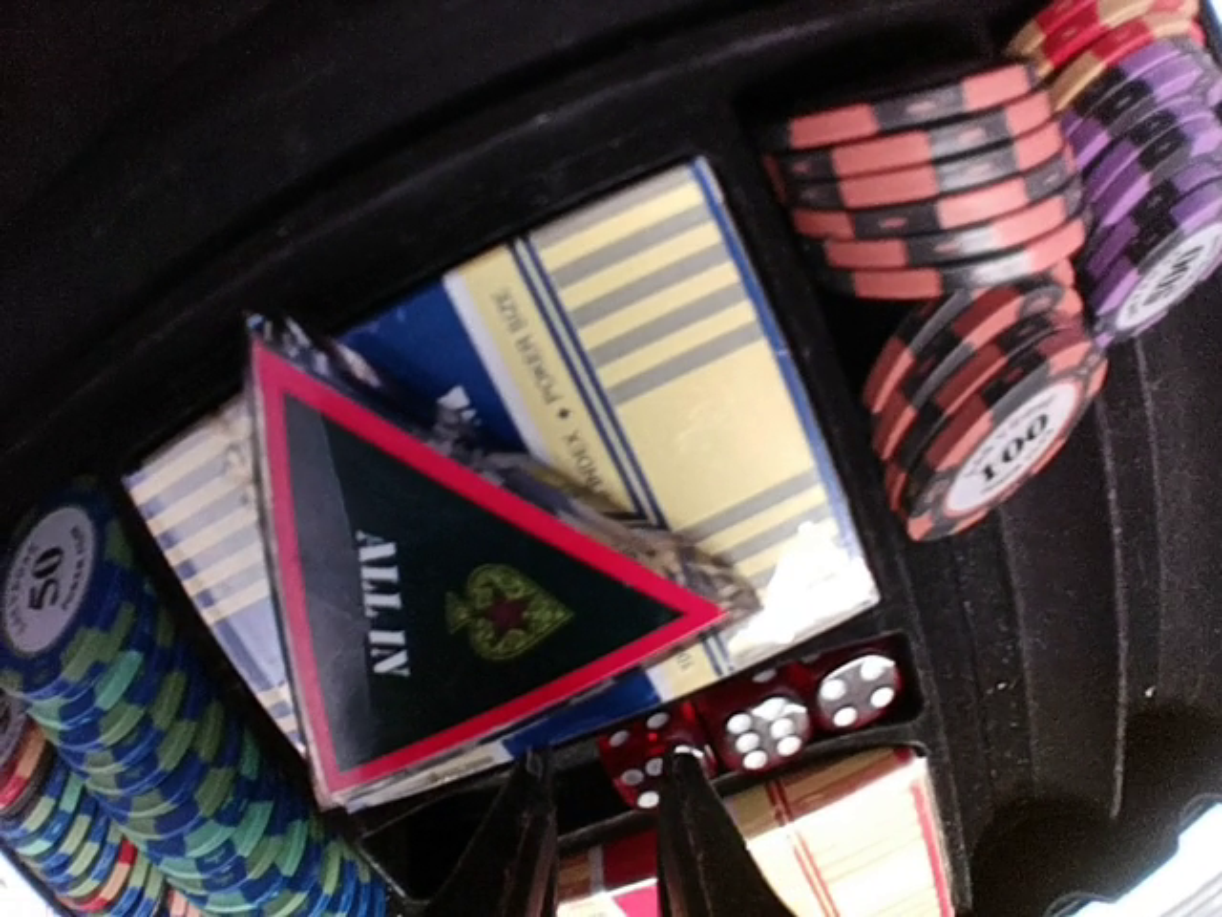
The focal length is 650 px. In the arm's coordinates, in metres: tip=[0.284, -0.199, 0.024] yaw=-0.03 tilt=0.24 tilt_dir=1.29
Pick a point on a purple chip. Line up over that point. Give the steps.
Purple chip: at (1159, 272)
Going straight down, the gripper lands at: (606, 771)
Gap right in the image ~ 0.084 m
Gap up in the image ~ 0.082 m
Image right, in the arm's axes = (cos(yaw), sin(yaw)) = (cos(-0.03), sin(-0.03)) = (1.000, -0.030)
Image up, in the arm's axes = (-sin(yaw), cos(yaw)) = (0.030, 1.000)
Move = gap right * image right + gap up * image up = 0.084 * (1.000, -0.030) + 0.082 * (0.030, 1.000) = (0.086, 0.079) m
New position = tip + move = (0.284, -0.199) + (0.086, 0.079) = (0.370, -0.120) m
Length of the move = sqrt(0.086**2 + 0.079**2) = 0.117 m
Lined up already (within 0.02 m)? 0.117 >= 0.02, so no
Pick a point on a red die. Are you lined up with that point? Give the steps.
Red die: at (634, 749)
Going straight down, the gripper lands at: (606, 771)
Gap right in the image ~ 0.004 m
Gap up in the image ~ 0.004 m
Image right, in the arm's axes = (cos(yaw), sin(yaw)) = (cos(-0.03), sin(-0.03)) = (1.000, -0.030)
Image up, in the arm's axes = (-sin(yaw), cos(yaw)) = (0.030, 1.000)
Move = gap right * image right + gap up * image up = 0.004 * (1.000, -0.030) + 0.004 * (0.030, 1.000) = (0.004, 0.004) m
New position = tip + move = (0.284, -0.199) + (0.004, 0.004) = (0.288, -0.195) m
Length of the move = sqrt(0.004**2 + 0.004**2) = 0.006 m
Lined up (within 0.02 m)? 0.006 < 0.02, so yes
